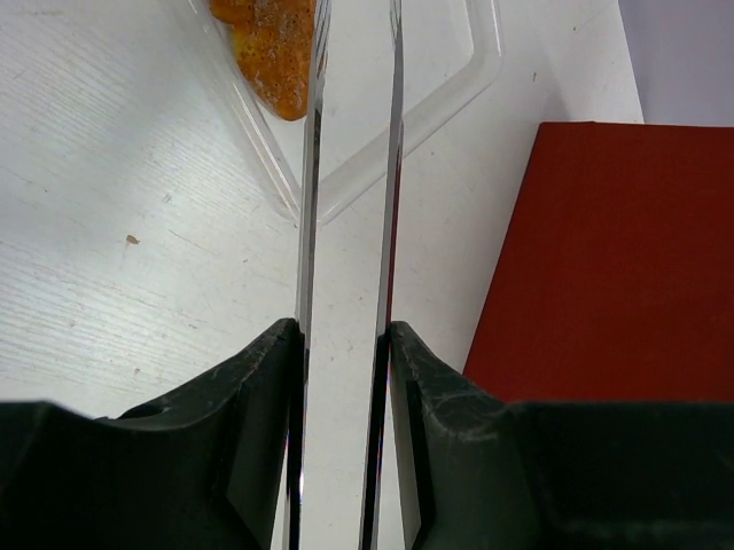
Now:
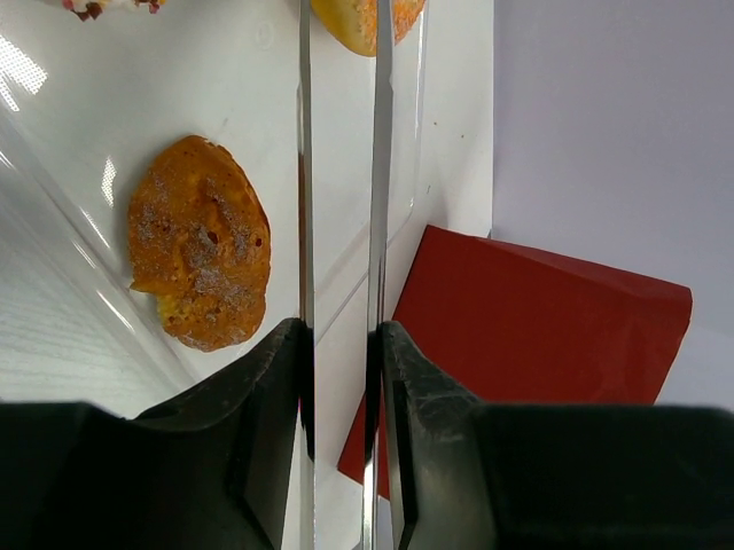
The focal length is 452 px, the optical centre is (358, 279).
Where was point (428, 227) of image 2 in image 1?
[542, 125]
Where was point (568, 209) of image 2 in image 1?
out of view
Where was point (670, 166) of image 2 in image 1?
out of view
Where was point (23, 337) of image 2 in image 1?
[136, 25]
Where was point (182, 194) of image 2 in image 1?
out of view
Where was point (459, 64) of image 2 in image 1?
out of view
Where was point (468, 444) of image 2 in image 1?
on the gripper
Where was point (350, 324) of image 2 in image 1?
[449, 197]
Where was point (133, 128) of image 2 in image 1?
out of view
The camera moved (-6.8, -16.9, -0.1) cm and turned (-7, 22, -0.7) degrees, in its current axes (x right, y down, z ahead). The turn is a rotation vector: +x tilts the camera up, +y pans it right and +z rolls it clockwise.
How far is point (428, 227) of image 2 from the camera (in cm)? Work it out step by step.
Match in image 1: (542, 125)
Lens distortion: small
Without the rotation = (542, 125) rotated by (7, -22, 0.7) degrees = (365, 76)
Shift in y = 76 - 227 = -151 px
Pixels from centre = 76 - 279 = -203 px
Depth = (focal length * move down - pixels from centre * move ahead) / shift = (452 * (-16.9) - (-203) * (-0.1)) / (-151) = (-7638.8 - 20.3) / (-151) = -7659.1 / (-151) = 50.7 cm
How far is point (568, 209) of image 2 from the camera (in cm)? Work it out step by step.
Match in image 1: out of view, so can't triangulate
Depth by eye ≈ 71.9 cm
